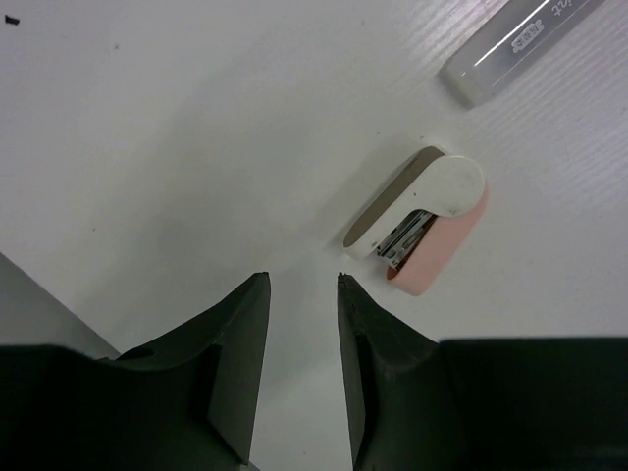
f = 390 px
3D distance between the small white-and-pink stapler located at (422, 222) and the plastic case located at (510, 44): 3.1 in
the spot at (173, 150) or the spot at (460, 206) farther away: The spot at (173, 150)
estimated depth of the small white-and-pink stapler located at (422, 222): 6.3 in
